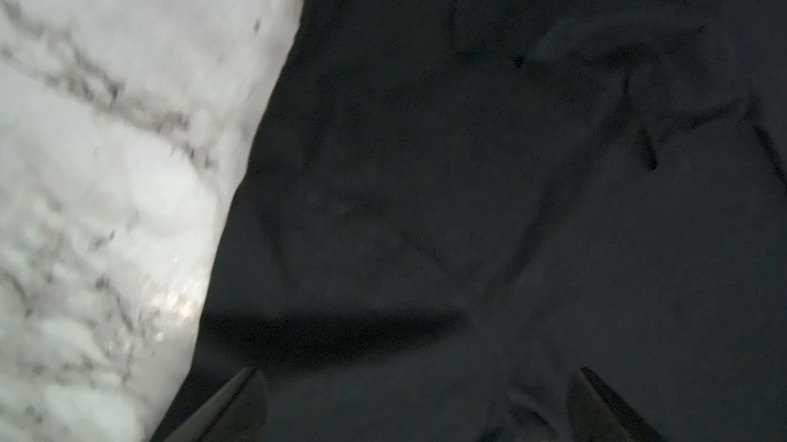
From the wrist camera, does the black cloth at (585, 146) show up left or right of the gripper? right
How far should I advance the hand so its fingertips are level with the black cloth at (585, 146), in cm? 13.8 cm
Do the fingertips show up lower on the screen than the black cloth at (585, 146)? yes
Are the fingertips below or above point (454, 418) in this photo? above
